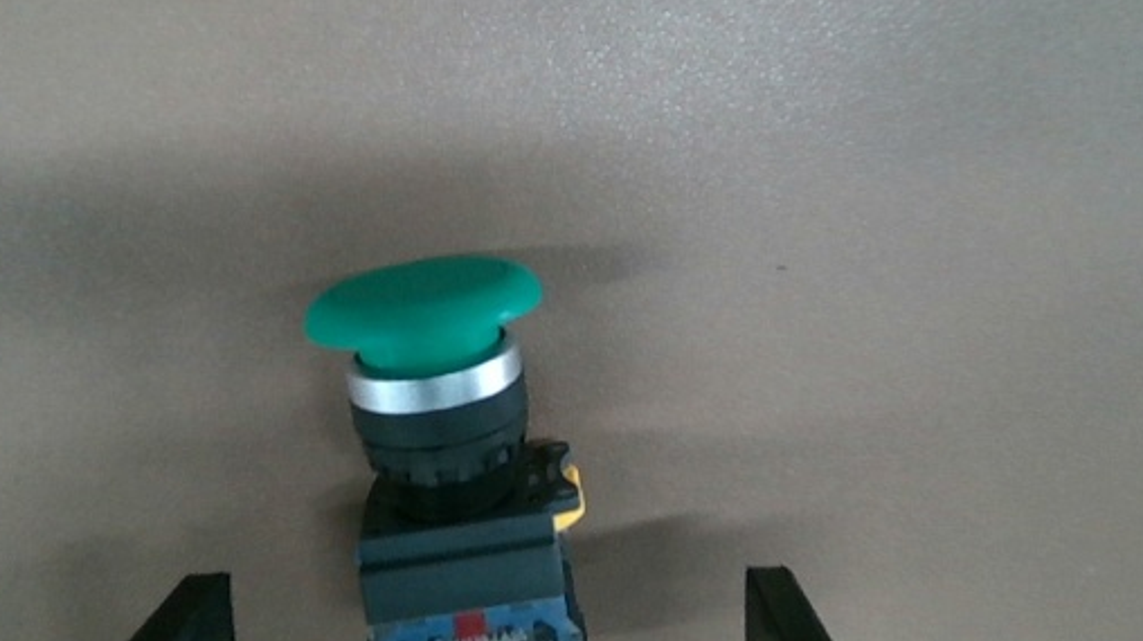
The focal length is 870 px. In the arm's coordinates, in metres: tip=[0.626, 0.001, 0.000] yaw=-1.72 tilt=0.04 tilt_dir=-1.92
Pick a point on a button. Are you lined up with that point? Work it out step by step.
Button: at (455, 493)
Going straight down, the gripper lands at: (490, 585)
Offset right in the picture ≈ -0.005 m
Offset up in the picture ≈ 0.027 m
Picture right, in the arm's axes = (cos(yaw), sin(yaw)) = (cos(-1.72), sin(-1.72)) = (-0.149, -0.989)
Picture up, in the arm's axes = (-sin(yaw), cos(yaw)) = (0.989, -0.149)
Move = offset right × picture right + offset up × picture up = -0.005 × (-0.149, -0.989) + 0.027 × (0.989, -0.149) = (0.027, 0.001) m
Goal = tip + move = (0.626, 0.001) + (0.027, 0.001) = (0.653, 0.002) m
Distance to move = √(0.027² + 0.001²) = 0.027 m
Lined up (within 0.02 m)? 0.027 ≥ 0.02, so no
